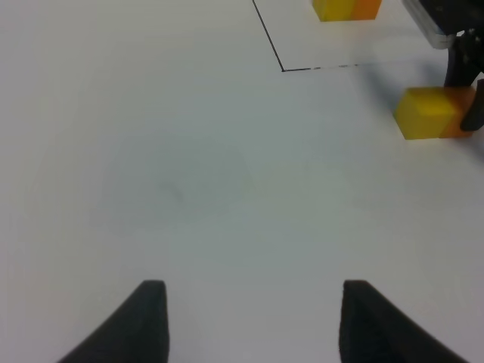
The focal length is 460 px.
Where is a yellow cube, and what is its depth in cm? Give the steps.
Location: (427, 113)
Opposite edges: (435, 87), (435, 137)
Span in pixels = 137 - 87 = 50 px
Real span ≈ 5.2 cm
Distance = focal length · real span / span in pixels = 460 · 5.2 / 50 = 47.8 cm
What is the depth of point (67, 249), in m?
0.389
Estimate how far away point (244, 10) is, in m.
0.607
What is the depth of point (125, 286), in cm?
37.2
